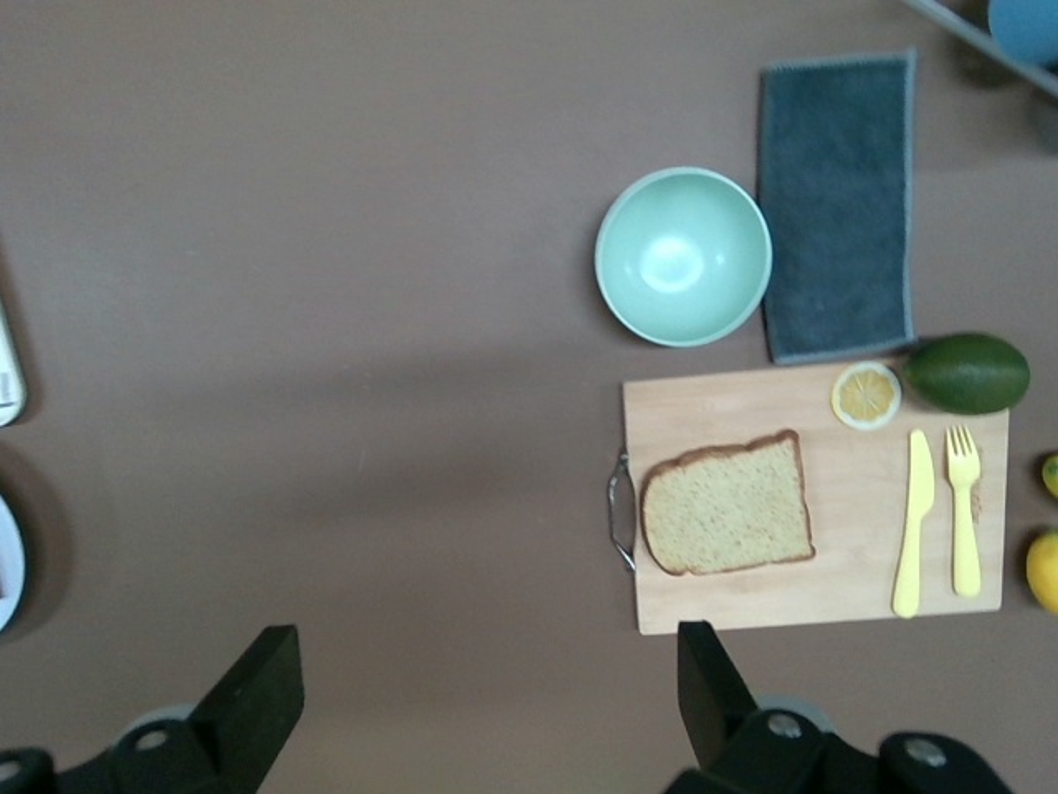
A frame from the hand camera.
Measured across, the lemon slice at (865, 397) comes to 0.058 m.
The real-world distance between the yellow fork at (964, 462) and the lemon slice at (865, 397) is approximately 0.105 m.
